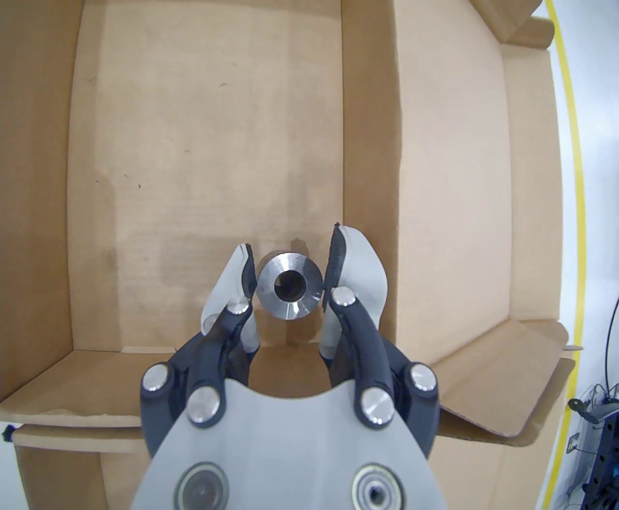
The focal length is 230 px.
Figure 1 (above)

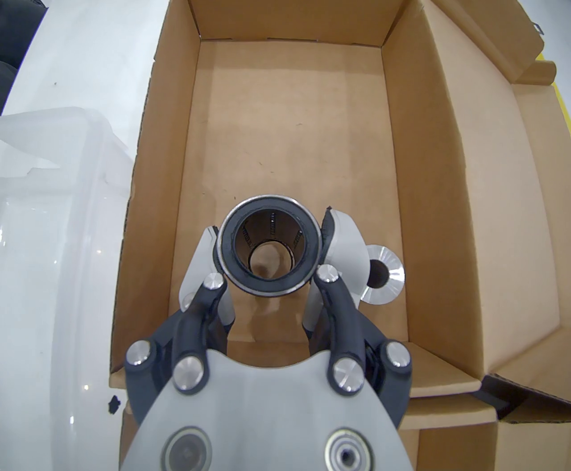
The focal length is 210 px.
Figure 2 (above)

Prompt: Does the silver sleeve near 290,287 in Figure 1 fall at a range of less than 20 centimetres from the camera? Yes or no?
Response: Yes.

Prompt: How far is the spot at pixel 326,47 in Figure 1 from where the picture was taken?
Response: The camera depth at the spot at pixel 326,47 in Figure 1 is 18.1 centimetres.

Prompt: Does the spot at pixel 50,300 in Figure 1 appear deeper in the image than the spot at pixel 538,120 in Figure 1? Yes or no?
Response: No.

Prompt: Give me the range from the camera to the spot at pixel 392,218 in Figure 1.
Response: The z-distance from the camera to the spot at pixel 392,218 in Figure 1 is 13.0 centimetres.

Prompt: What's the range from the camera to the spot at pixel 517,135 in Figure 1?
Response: In camera coordinates, the spot at pixel 517,135 in Figure 1 has a depth of 23.2 centimetres.

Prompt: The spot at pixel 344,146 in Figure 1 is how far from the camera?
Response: The spot at pixel 344,146 in Figure 1 has a depth from the camera of 18.6 centimetres.

